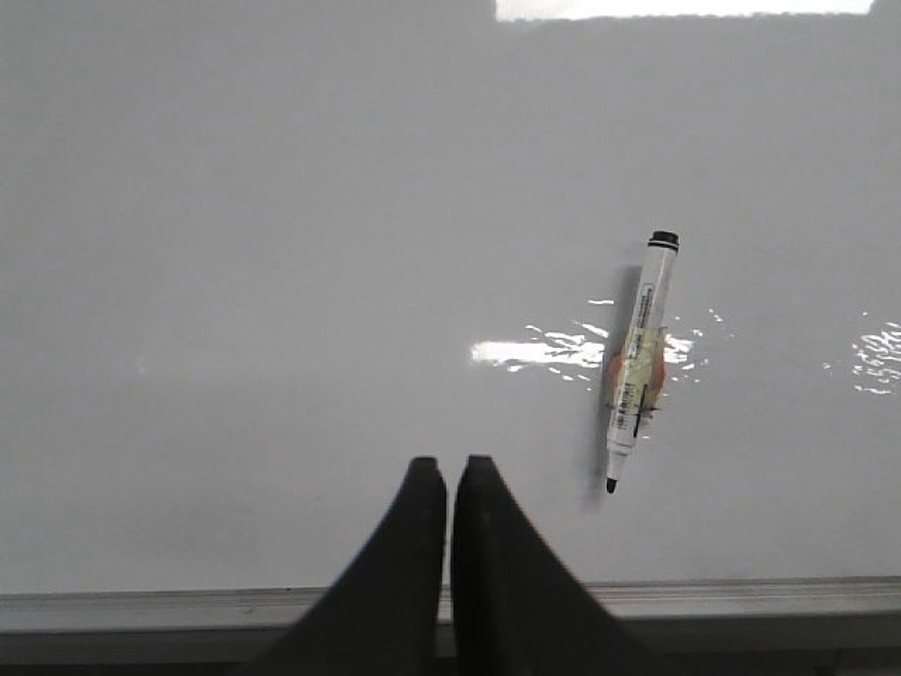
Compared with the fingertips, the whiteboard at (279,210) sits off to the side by 0.091 m to the left.
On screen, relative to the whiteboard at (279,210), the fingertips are lower.
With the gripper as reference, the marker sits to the right.
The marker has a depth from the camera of 0.356 m.
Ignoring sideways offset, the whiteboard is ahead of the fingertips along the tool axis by 0.283 m.
